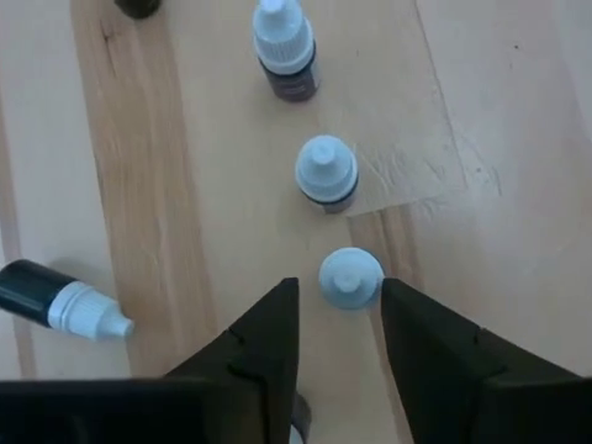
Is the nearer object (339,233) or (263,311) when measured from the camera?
(263,311)

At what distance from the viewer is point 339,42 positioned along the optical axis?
0.149 meters

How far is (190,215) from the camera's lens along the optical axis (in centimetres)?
15.0

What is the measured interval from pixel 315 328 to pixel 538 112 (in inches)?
4.26

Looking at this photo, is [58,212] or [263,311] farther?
[58,212]

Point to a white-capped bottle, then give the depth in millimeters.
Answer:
[349,278], 98 millimeters

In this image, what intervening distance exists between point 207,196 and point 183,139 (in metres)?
0.024

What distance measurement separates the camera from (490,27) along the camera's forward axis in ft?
0.468

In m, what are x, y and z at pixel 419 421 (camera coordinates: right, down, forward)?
(0.025, 0.040, 0.080)

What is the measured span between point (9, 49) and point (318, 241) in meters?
0.151

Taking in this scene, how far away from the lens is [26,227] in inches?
6.24

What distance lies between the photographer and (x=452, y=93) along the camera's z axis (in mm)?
142

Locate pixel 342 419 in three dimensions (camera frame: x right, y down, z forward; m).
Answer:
(0.016, 0.068, 0.136)

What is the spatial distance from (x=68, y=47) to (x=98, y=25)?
0.60 inches

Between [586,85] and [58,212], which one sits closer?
[586,85]

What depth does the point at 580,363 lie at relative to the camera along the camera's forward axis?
0.128m

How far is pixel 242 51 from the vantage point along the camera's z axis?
0.154m

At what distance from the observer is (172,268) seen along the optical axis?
14.9 centimetres
